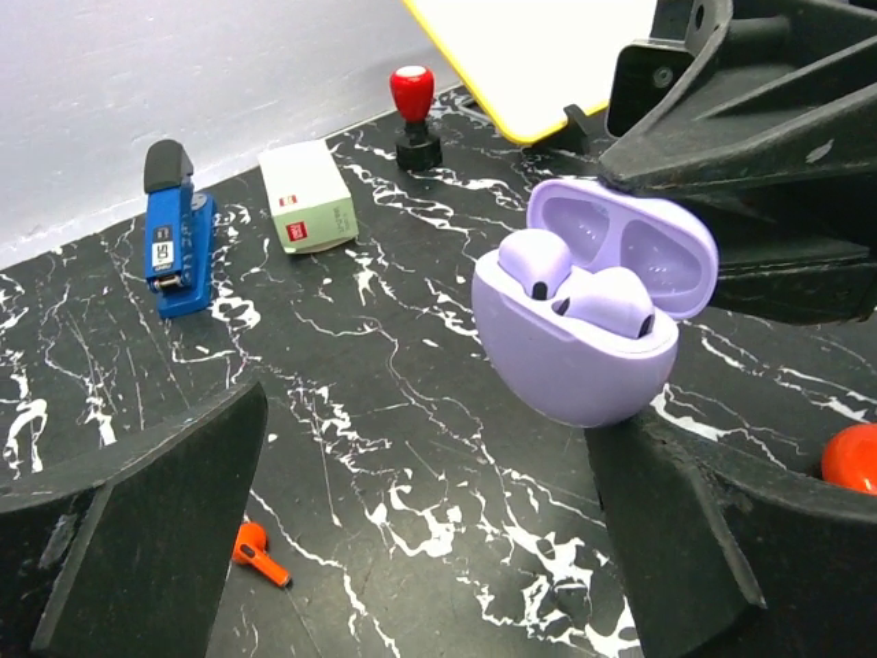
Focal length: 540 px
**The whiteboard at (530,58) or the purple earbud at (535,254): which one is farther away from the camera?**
whiteboard

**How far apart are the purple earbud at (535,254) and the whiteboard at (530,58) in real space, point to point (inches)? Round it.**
16

